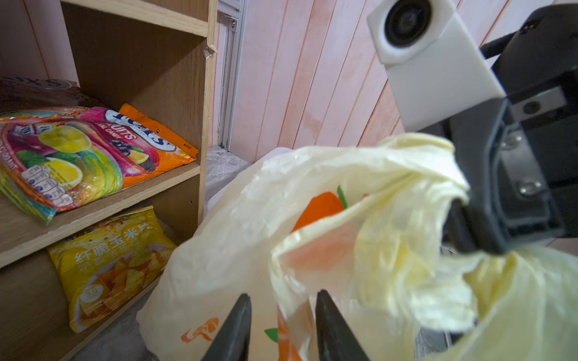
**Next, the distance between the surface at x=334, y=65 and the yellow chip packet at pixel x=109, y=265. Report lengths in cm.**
61.3 centimetres

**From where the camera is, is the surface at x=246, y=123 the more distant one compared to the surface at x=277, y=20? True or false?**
true

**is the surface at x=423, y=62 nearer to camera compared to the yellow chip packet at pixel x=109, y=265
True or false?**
true

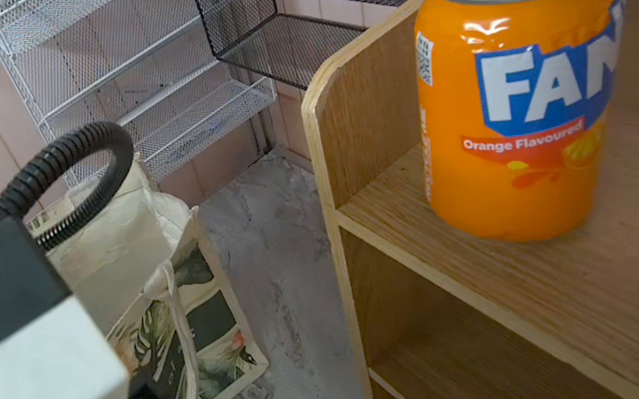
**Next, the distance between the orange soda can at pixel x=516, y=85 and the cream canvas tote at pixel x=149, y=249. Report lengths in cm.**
43.6 centimetres

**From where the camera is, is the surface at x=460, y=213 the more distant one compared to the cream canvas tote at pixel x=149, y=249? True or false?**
false

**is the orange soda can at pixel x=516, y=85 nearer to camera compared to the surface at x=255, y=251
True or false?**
true

